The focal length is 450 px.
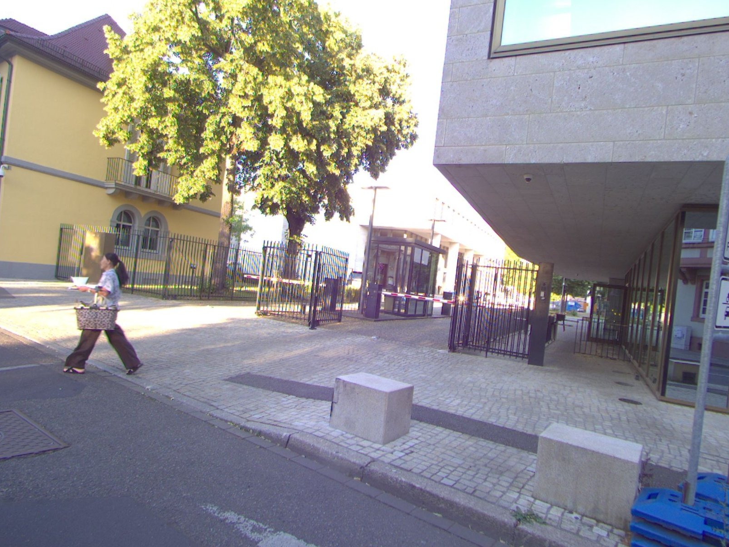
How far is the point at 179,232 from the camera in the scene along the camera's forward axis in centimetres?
2306

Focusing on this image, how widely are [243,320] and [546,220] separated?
26.3ft

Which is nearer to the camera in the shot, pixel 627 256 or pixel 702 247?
pixel 627 256

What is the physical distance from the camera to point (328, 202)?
2658 cm

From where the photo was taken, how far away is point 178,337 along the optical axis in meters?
8.90

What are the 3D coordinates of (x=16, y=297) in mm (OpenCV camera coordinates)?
(-9400, 640, 12315)

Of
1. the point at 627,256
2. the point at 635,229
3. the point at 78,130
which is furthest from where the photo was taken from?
the point at 78,130

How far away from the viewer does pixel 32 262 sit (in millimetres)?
17079

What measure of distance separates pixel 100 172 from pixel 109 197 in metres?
0.99

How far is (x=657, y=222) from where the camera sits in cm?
830

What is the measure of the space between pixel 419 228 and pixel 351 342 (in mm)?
44998

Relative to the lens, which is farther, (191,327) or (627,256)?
(627,256)

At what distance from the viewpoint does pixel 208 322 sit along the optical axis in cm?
1107

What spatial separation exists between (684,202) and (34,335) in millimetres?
10801

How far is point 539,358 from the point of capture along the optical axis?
370 inches

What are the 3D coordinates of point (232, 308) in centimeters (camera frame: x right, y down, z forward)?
(-427, 111, 1461)

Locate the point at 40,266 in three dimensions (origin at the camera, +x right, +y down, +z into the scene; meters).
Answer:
(-12.27, -0.22, 17.30)

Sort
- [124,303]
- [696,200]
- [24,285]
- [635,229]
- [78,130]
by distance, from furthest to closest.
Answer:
[78,130], [24,285], [635,229], [696,200], [124,303]

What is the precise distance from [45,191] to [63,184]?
0.72m

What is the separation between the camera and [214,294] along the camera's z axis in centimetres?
1788

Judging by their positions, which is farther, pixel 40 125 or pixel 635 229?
pixel 40 125

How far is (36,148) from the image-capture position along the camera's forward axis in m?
16.9

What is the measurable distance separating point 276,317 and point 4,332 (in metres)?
6.64
